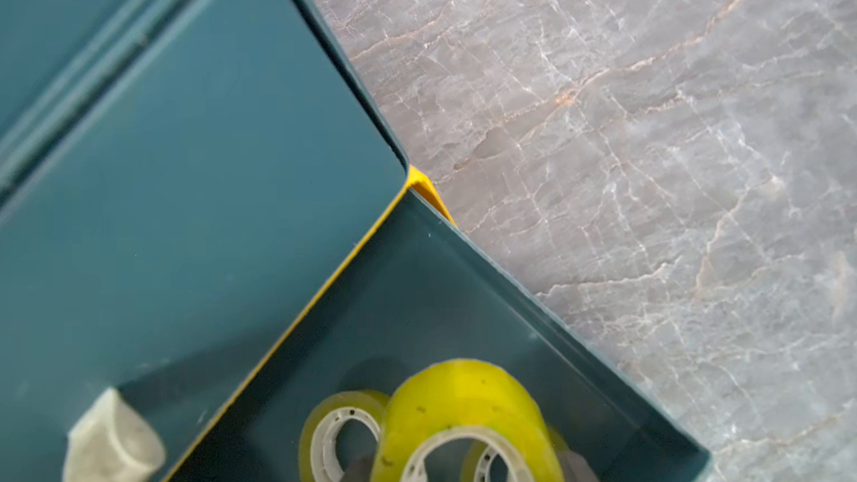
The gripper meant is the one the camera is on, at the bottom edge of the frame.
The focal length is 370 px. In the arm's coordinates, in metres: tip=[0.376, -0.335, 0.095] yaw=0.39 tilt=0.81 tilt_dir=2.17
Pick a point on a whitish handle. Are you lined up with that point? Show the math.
Whitish handle: at (108, 454)
Going straight down, the gripper lands at: (459, 474)
Offset right in the image ≈ -0.065 m
Offset up in the image ≈ 0.006 m
Image right, in the arm's axes = (cos(yaw), sin(yaw)) = (cos(0.39), sin(0.39)) = (0.925, 0.380)
Image up, in the arm's axes = (-sin(yaw), cos(yaw)) = (-0.380, 0.925)
Move = offset right * image right + offset up * image up = -0.065 * (0.925, 0.380) + 0.006 * (-0.380, 0.925) = (-0.062, -0.019) m
Goal = tip + move = (0.376, -0.335) + (-0.062, -0.019) = (0.314, -0.354) m
Distance to move = sqrt((-0.062)^2 + (-0.019)^2) = 0.065 m
Lined up (within 0.02 m)? 0.065 >= 0.02, so no
